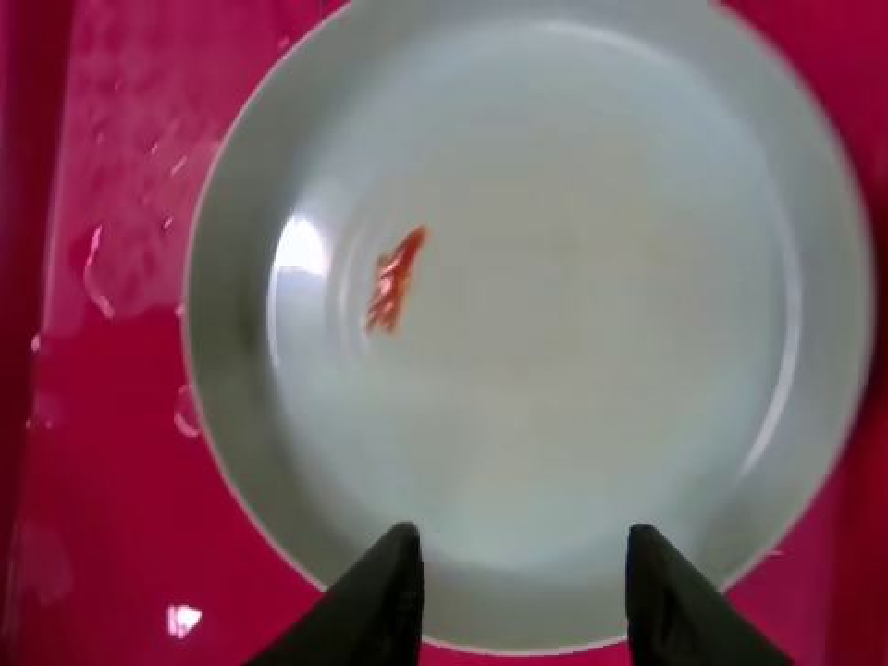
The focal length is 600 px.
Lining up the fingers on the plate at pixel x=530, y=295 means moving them 0 cm right and 1 cm up.
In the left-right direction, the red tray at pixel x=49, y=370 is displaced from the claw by 17 cm left.
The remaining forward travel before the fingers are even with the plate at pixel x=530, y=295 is 9 cm.
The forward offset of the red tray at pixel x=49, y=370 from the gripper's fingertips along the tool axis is 12 cm.
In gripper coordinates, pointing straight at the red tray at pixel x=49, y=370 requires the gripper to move down.
